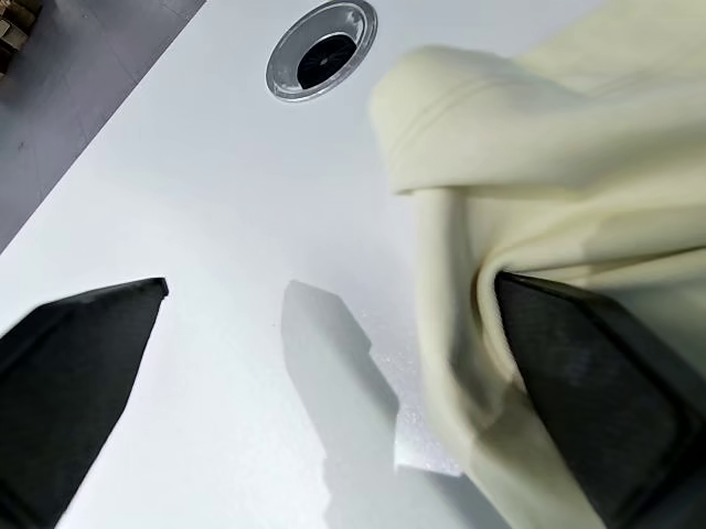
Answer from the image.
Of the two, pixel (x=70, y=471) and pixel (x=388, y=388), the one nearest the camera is pixel (x=70, y=471).
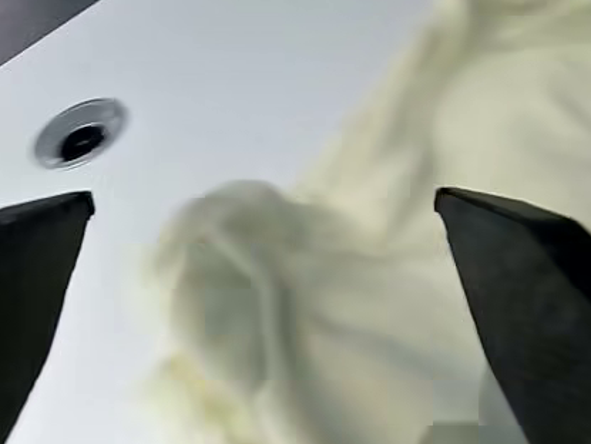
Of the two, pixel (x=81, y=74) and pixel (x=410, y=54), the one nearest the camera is pixel (x=410, y=54).
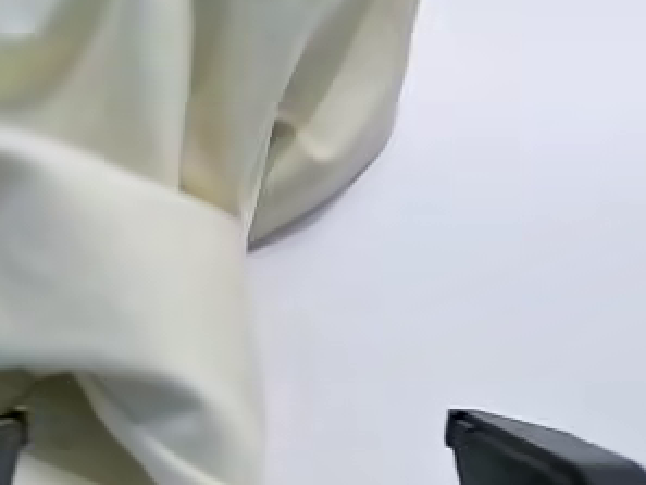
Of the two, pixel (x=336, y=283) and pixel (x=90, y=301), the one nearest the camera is pixel (x=90, y=301).
